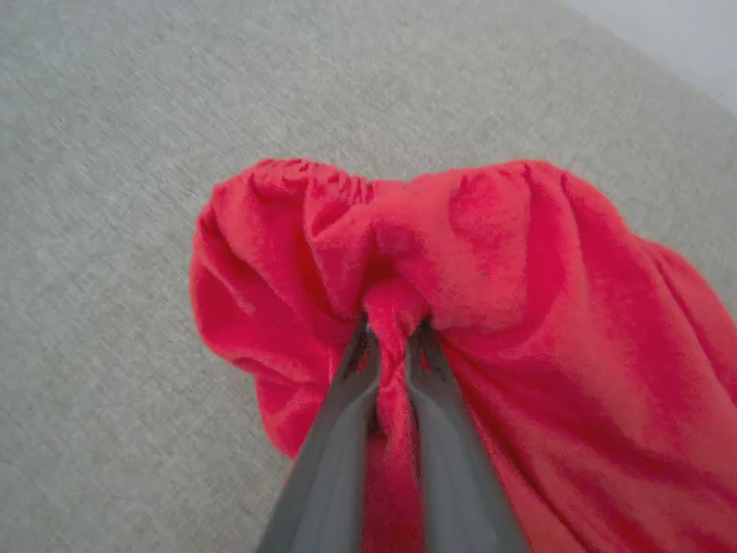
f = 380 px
[request] Compute the depth of the garment located at <518, 269> in camera coordinates. Use centimeters. Answer in a sentence.
[reply] From where the picture was taken, the garment located at <518, 269> is about 9.5 centimeters away.
[request] Which of the surface at <437, 150> and the surface at <369, 22> is at the greater distance from the camera? Answer in a sentence.
[reply] Looking at the surface at <437, 150> and the surface at <369, 22>, the one further back is the surface at <369, 22>.
[request] which one closer to camera, the surface at <728, 428> or the surface at <607, 137>? Answer in a sentence.
[reply] In this photo, of the surface at <728, 428> and the surface at <607, 137>, the one closer to the camera is the surface at <728, 428>.
[request] Find the distance between the surface at <356, 306> and the camera. Use centimeters. Answer in a sentence.
[reply] Judging by eye, the surface at <356, 306> is 10.4 centimeters from the camera.
